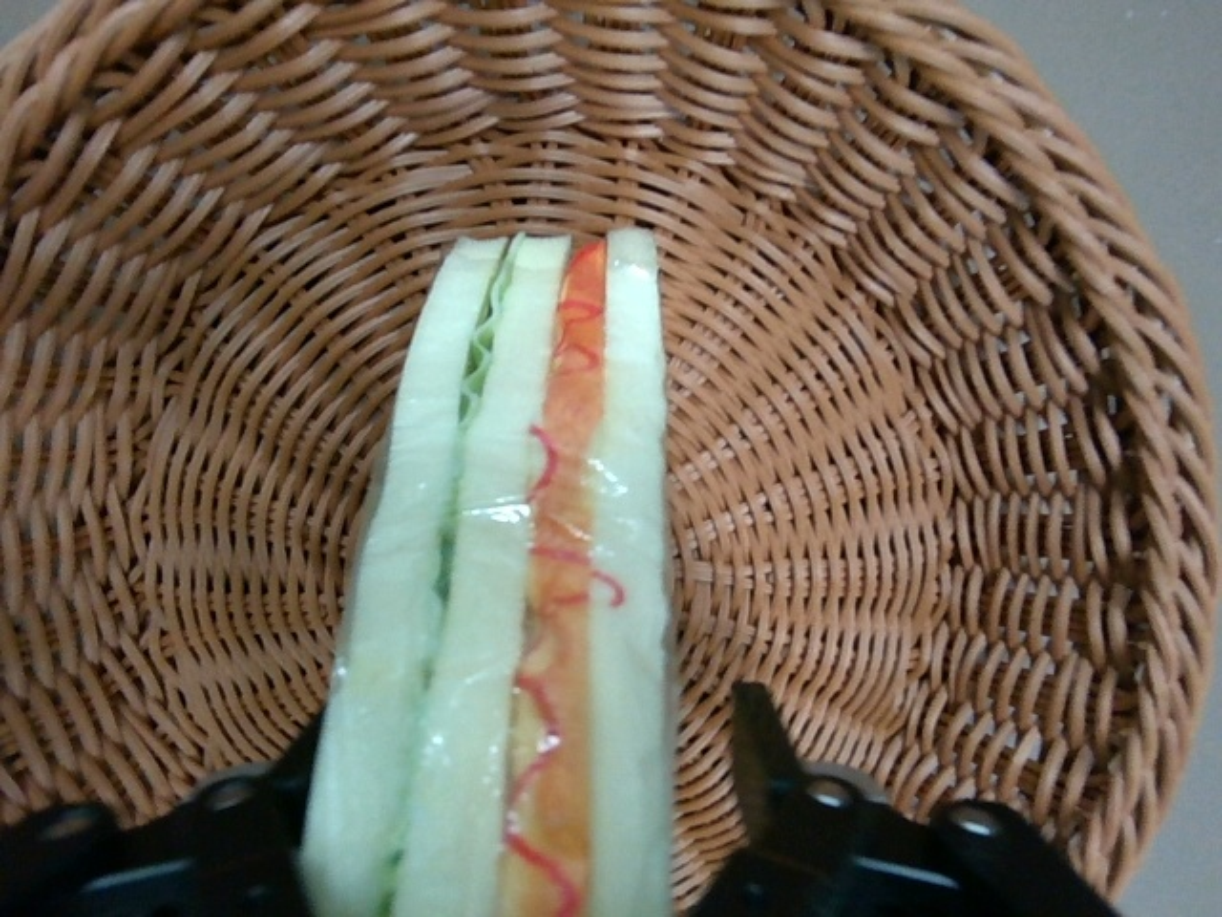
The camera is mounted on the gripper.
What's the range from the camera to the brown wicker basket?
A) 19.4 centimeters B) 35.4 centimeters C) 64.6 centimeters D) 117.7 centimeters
A
